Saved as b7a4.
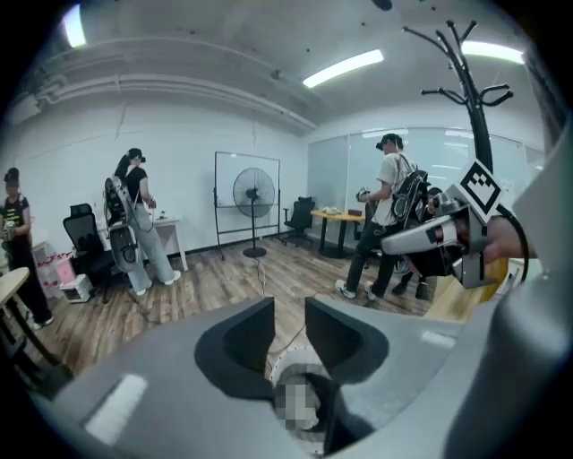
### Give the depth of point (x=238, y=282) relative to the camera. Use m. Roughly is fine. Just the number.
1.5

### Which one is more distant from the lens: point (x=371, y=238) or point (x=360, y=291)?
point (x=360, y=291)

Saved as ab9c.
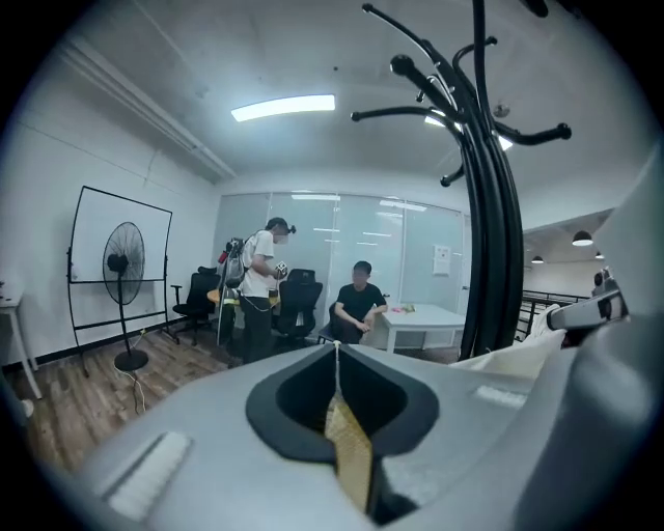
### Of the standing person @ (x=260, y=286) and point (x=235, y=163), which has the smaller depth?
standing person @ (x=260, y=286)

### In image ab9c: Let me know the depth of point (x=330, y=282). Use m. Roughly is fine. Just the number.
2.3

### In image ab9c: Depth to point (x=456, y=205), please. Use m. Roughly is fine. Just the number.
2.1

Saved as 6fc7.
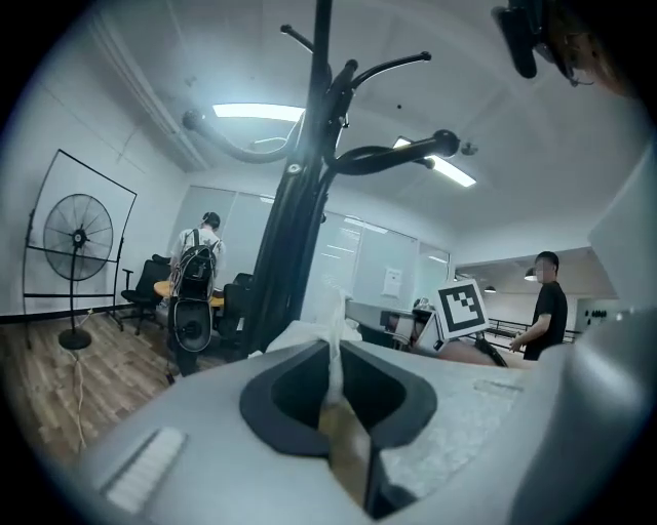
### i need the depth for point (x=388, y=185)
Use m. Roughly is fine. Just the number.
2.5

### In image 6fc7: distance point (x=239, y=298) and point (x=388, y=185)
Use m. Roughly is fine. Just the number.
2.9

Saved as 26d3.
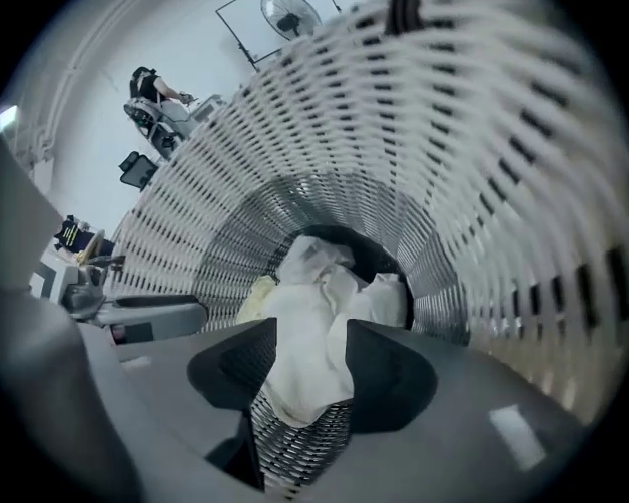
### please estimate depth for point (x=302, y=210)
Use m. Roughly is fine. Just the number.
0.3

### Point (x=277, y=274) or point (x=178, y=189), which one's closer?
point (x=178, y=189)

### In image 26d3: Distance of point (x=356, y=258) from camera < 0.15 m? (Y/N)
N

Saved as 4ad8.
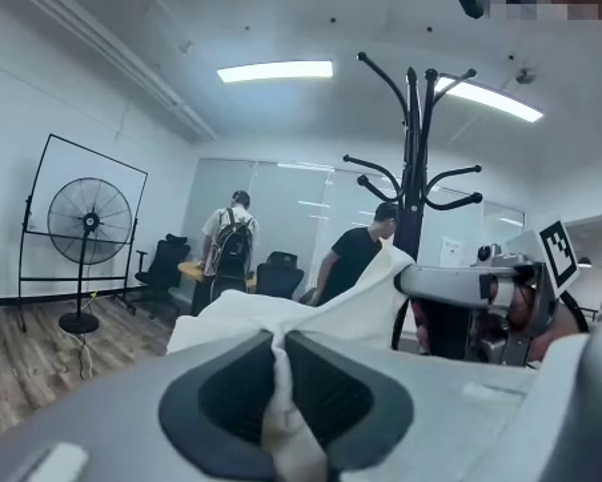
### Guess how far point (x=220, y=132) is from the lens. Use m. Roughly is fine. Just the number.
2.9

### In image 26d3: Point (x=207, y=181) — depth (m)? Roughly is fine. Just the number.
0.2

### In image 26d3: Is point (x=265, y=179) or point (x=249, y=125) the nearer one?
point (x=249, y=125)

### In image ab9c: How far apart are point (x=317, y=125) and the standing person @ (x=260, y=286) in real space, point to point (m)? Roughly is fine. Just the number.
2.6

